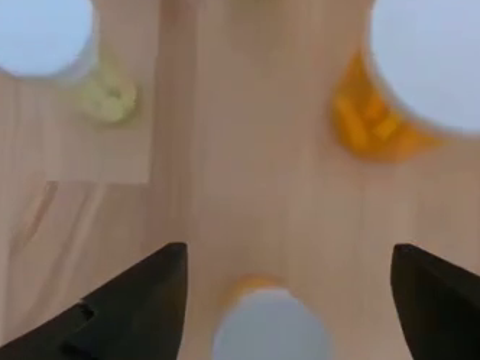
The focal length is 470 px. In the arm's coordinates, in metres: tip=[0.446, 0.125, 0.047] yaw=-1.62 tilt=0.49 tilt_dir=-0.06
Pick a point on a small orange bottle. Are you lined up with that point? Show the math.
Small orange bottle: pixel (272, 354)
Going straight down, the gripper lands at: (279, 254)
Gap right in the image: about -0.005 m
Gap up in the image: about -0.020 m
Image right, in the arm's axes = (cos(yaw), sin(yaw)) = (cos(-1.62), sin(-1.62)) = (-0.049, -0.999)
Image up, in the arm's axes = (-sin(yaw), cos(yaw)) = (0.999, -0.049)
Move = gap right * image right + gap up * image up = -0.005 * (-0.049, -0.999) + (-0.020) * (0.999, -0.049) = (-0.020, 0.006) m
New position = tip + move = (0.446, 0.125) + (-0.020, 0.006) = (0.426, 0.131) m
Distance to move = sqrt((-0.020)^2 + 0.006^2) = 0.021 m
Lined up (within 0.02 m)? 0.021 >= 0.02, so no
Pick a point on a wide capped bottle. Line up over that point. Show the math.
Wide capped bottle: pixel (469, 35)
Going straight down, the gripper lands at: (279, 254)
Gap right in the image: about 0.039 m
Gap up in the image: about 0.050 m
Image right, in the arm's axes = (cos(yaw), sin(yaw)) = (cos(-1.62), sin(-1.62)) = (-0.049, -0.999)
Image up, in the arm's axes = (-sin(yaw), cos(yaw)) = (0.999, -0.049)
Move = gap right * image right + gap up * image up = 0.039 * (-0.049, -0.999) + 0.050 * (0.999, -0.049) = (0.048, -0.041) m
New position = tip + move = (0.446, 0.125) + (0.048, -0.041) = (0.494, 0.084) m
Distance to move = sqrt(0.048^2 + (-0.041)^2) = 0.063 m
Lined up already (within 0.02 m)? 0.063 >= 0.02, so no
